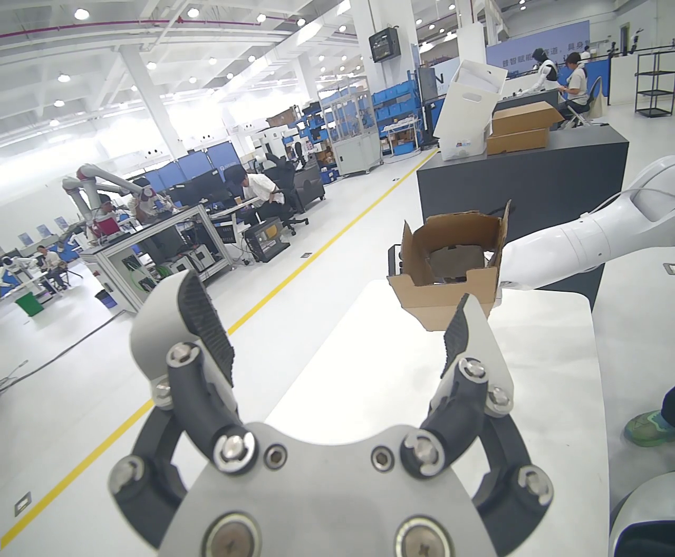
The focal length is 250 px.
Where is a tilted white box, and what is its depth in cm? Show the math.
Location: (469, 111)
Endpoints: (453, 158), (484, 63)
Size in pixels = sqrt((484 - 453)^2 + (158 - 63)^2) = 100 px
Actual size: about 40.5 cm
Distance from the camera = focal length * actual size / size in pixels = 250 * 40.5 / 100 = 101.2 cm
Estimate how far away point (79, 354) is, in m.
2.665
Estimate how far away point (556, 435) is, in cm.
37.9
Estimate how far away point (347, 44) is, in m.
7.724
